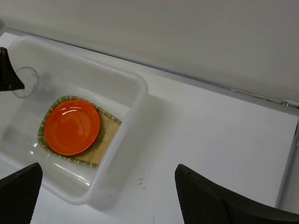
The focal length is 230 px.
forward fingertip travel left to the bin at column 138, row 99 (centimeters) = 31.3
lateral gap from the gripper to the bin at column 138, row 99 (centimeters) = right by 5.1
